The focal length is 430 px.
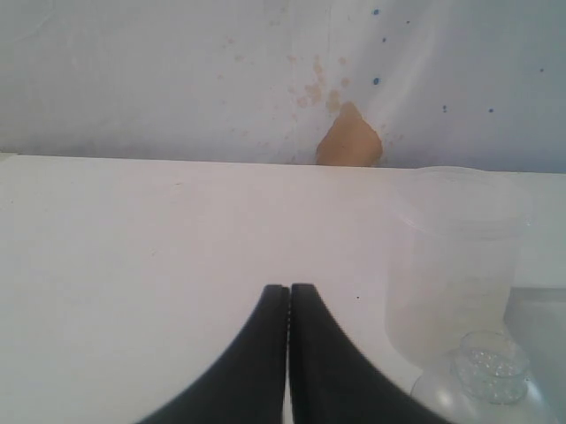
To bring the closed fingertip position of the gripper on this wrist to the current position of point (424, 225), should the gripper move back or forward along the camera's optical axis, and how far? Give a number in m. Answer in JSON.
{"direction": "forward", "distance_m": 0.176}

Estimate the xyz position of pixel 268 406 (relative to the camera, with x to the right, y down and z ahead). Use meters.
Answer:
(-0.002, 0.031, 0.064)

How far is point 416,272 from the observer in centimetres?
31.7

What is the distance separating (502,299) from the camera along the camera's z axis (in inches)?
12.83

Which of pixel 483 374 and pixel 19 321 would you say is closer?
pixel 483 374

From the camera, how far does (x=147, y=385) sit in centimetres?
34.2

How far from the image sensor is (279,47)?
67.4cm

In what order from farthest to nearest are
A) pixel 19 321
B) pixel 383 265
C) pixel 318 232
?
pixel 318 232 > pixel 383 265 > pixel 19 321

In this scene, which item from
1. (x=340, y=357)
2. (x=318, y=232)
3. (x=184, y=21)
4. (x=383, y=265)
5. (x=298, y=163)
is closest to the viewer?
(x=340, y=357)

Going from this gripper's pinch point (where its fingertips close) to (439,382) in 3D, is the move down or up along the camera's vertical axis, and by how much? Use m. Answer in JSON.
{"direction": "down", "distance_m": 0.094}

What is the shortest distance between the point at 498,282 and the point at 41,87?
748mm

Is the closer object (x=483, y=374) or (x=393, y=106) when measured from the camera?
(x=483, y=374)

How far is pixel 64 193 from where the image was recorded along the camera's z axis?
2.110 feet

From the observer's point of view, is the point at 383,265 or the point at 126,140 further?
the point at 126,140

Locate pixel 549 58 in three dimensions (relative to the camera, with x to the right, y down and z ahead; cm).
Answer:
(39.2, -19.6, 64.4)

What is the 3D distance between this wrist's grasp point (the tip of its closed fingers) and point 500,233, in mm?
219

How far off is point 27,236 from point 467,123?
2.132ft

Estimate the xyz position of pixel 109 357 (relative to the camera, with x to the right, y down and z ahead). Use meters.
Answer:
(-0.144, 0.138, 0.368)

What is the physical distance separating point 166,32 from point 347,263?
0.458 metres

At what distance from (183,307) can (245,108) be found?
397 millimetres

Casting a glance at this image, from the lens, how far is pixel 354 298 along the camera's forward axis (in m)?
0.429

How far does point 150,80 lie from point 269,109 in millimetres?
200

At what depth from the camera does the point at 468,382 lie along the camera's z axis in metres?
0.274

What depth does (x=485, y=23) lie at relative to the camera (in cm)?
63.0

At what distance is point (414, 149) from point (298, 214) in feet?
0.879

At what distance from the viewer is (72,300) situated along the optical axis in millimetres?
431

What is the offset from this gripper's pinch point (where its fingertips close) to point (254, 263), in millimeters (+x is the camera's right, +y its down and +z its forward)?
(-32, 47, 363)
